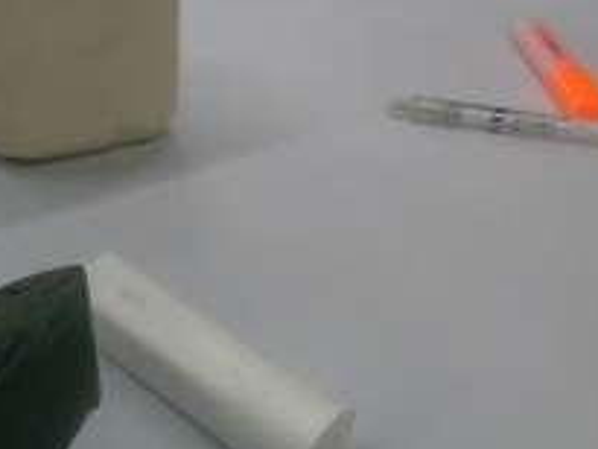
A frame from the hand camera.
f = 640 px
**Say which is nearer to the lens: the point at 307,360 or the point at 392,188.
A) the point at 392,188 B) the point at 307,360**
B

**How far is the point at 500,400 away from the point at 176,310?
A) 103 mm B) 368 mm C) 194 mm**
A

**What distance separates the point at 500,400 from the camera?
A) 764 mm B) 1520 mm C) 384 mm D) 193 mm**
D

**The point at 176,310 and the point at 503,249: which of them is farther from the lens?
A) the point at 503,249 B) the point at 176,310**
A

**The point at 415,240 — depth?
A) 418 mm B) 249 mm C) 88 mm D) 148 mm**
B

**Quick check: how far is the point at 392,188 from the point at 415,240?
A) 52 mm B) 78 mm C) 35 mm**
C

